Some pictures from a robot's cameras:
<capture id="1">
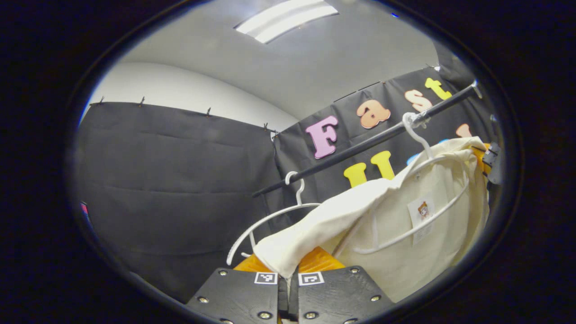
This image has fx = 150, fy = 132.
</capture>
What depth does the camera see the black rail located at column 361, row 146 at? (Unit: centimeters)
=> 24.0 centimetres
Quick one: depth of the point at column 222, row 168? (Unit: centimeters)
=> 89.0 centimetres
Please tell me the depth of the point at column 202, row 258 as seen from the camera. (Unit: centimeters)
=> 50.0 centimetres
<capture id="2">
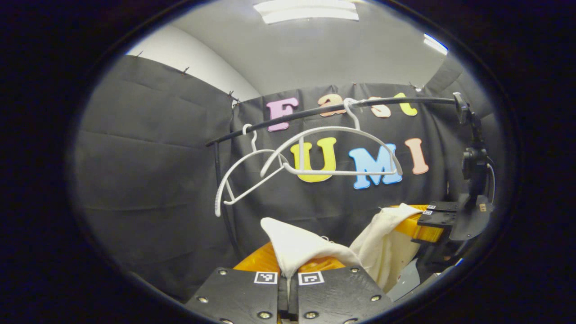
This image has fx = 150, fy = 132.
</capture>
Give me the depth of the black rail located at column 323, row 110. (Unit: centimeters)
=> 31.9 centimetres
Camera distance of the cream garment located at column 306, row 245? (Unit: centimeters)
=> 9.4 centimetres
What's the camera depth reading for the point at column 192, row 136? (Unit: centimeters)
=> 80.1 centimetres
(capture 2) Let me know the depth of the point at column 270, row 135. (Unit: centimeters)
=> 110.7 centimetres
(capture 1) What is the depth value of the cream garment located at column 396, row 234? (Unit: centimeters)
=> 11.7 centimetres
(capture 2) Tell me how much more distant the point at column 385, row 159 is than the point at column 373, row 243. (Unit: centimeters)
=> 65.0 centimetres
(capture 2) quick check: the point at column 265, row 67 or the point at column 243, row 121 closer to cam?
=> The point at column 243, row 121
